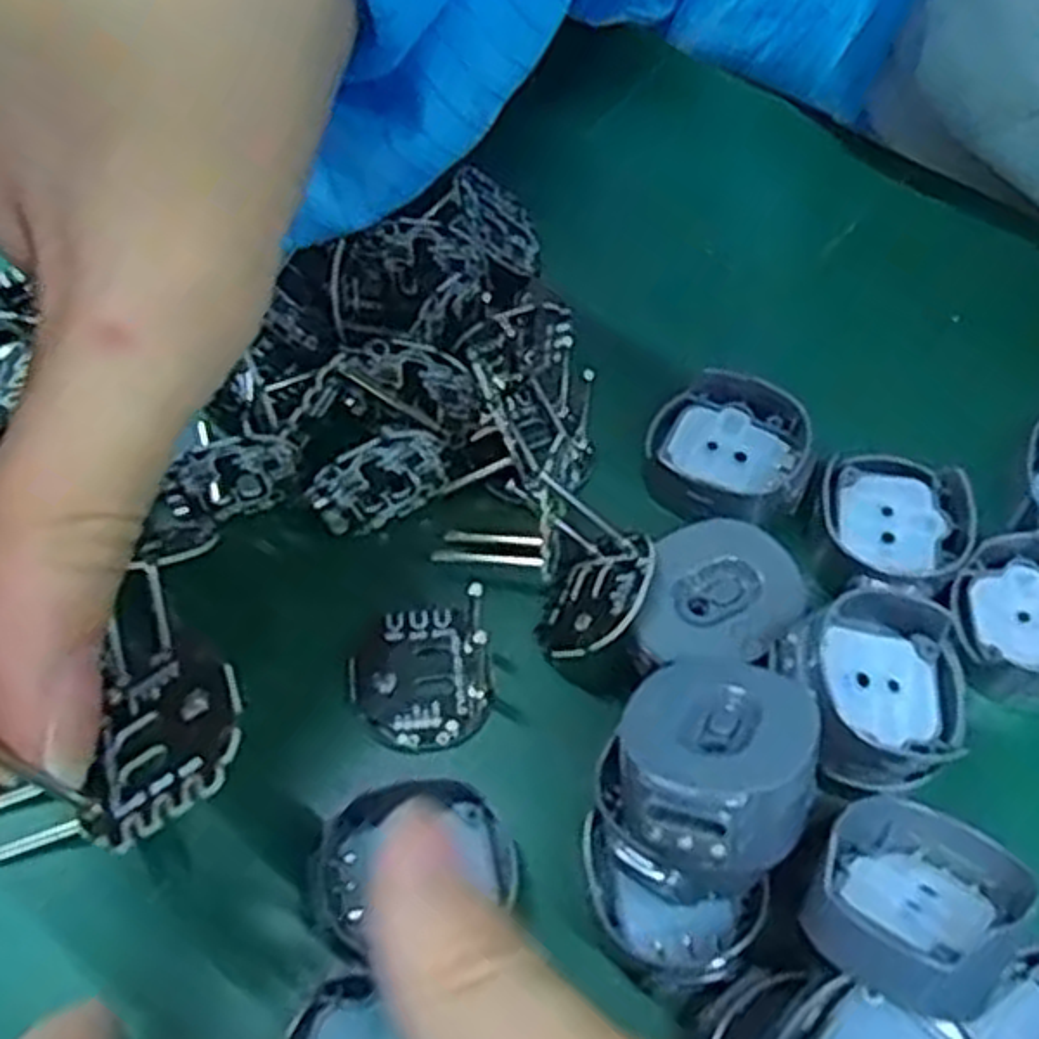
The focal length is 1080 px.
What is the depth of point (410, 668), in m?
0.175
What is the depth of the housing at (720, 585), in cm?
17.4
